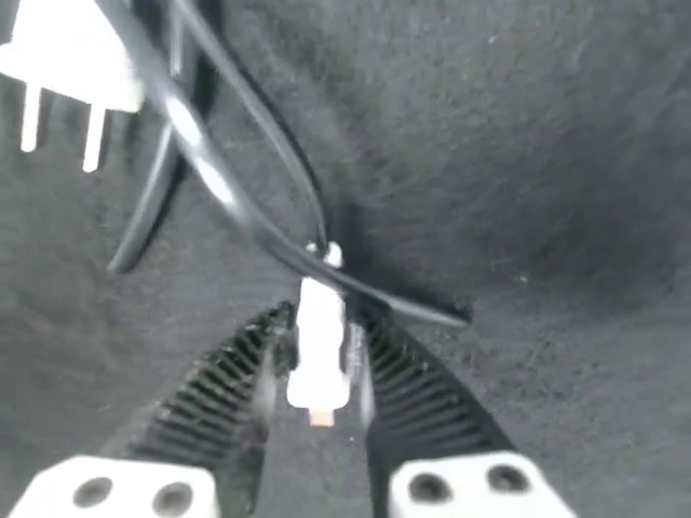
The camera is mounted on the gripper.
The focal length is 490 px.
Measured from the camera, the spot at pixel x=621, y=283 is 12 cm away.
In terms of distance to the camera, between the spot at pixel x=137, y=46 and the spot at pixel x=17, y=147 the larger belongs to the spot at pixel x=17, y=147.
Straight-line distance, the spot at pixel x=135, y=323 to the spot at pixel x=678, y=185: 14 cm.
